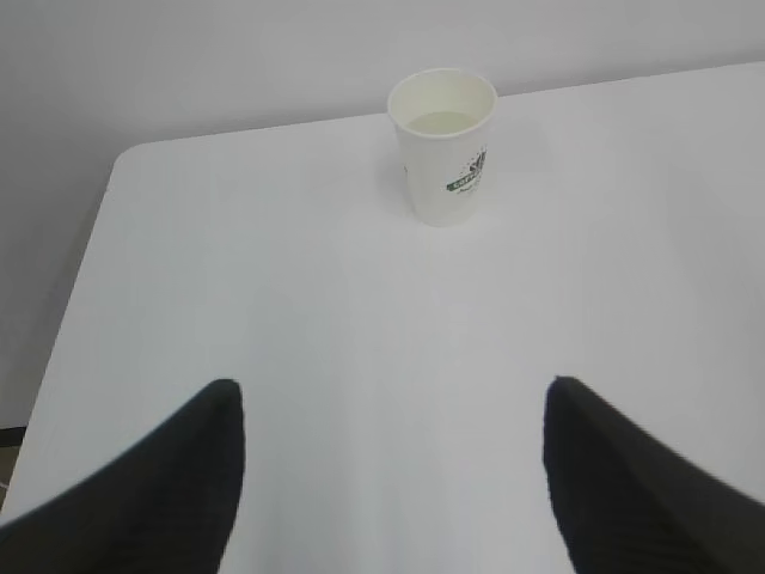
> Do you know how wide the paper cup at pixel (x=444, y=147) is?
Roughly 7.5 cm.
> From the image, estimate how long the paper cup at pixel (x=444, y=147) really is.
Roughly 13.0 cm.
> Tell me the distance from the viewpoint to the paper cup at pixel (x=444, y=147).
Roughly 44.7 cm.
